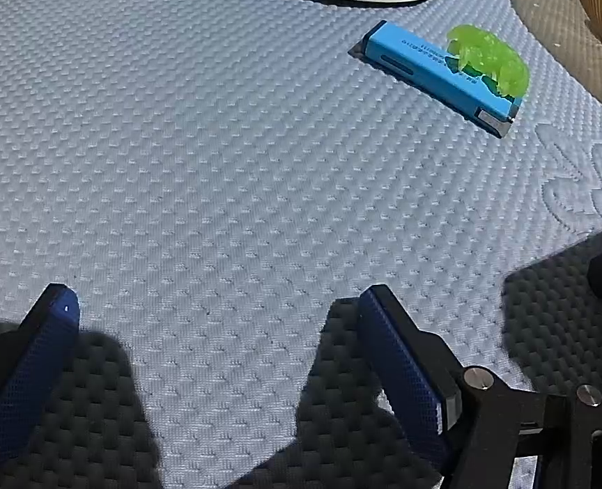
- Distance from camera to the point at (514,140): does it exceed 10 cm?
- Yes.
- In this picture, how far from the camera is the point at (371,336)?
- 11.3 cm.
- Can you tell how far the point at (568,61) is from the camera?
- 22.8 cm.
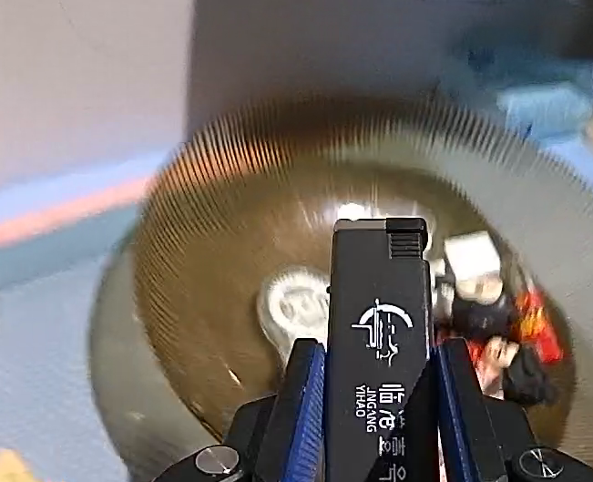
- Distance from camera to the point at (563,27): does it exceed 70 cm?
- No.
- In this picture, how far from the camera is the point at (241,375)?
- 25.6 cm.
- Can you tell how far the point at (113,259) is from the camera?
- 31.3 cm.
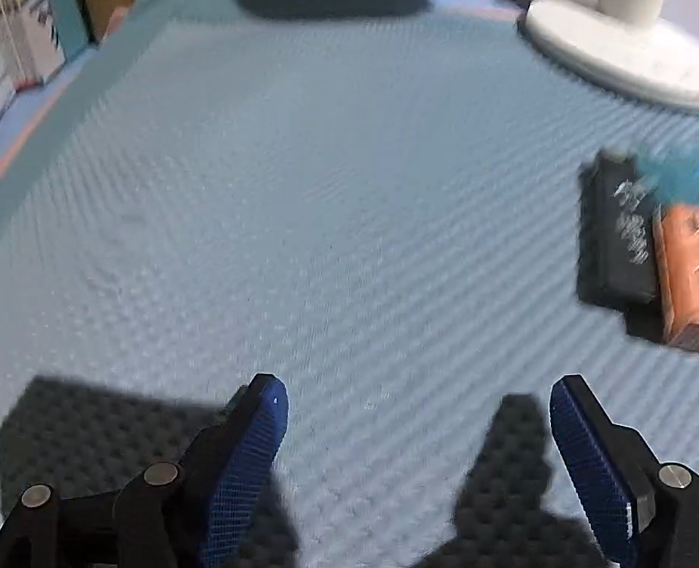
- Distance from camera to the point at (542,7): does it exceed 60 cm?
- No.
- In this picture, how far from the camera is the point at (188,48)?
- 26.2 cm.
- Can you tell how far the point at (647,518) is from the camera?
- 6.0 cm.
